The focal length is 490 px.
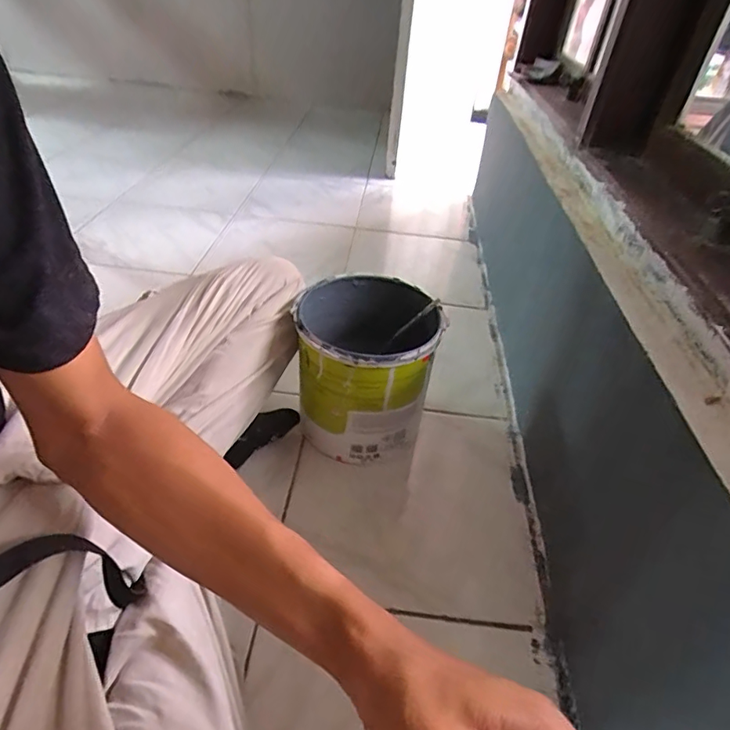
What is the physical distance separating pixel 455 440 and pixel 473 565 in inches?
7.13

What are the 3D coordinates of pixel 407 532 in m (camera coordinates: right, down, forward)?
(0.054, 0.211, 0.616)

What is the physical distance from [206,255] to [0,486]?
2.915 feet

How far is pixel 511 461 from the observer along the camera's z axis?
0.685 metres

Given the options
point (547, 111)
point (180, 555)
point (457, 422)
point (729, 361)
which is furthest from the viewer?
point (547, 111)

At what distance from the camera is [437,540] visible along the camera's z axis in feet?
1.980

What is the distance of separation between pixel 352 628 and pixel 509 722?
80 mm

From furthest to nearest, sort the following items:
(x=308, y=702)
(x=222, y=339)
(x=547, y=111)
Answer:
1. (x=547, y=111)
2. (x=222, y=339)
3. (x=308, y=702)

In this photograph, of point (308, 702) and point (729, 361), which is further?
point (308, 702)

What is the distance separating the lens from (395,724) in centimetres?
21.0

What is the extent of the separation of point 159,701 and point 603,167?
30.65 inches

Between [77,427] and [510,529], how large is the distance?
485 millimetres

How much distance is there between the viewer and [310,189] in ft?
4.661

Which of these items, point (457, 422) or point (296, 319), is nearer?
point (296, 319)

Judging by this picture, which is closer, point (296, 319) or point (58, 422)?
point (58, 422)

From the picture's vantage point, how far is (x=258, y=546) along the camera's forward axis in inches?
10.88

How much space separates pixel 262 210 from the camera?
4.292 feet

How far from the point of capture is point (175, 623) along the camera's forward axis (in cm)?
39.8

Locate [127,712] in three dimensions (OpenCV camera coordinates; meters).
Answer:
(-0.171, 0.250, 0.351)

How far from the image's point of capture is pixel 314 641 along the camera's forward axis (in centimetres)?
25.3

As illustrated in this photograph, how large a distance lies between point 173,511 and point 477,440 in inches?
20.03

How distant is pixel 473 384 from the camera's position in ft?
2.636

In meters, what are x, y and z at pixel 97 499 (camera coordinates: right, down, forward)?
(-0.183, 0.092, 0.333)
